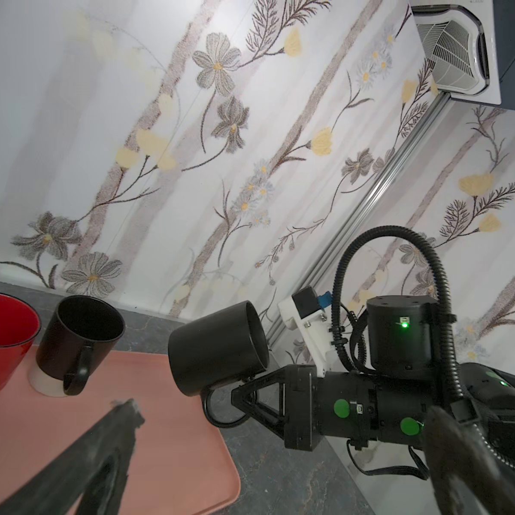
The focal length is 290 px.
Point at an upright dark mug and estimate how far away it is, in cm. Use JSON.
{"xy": [80, 343], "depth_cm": 35.3}
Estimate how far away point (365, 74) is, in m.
0.750
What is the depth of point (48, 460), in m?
0.321
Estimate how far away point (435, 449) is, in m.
0.085
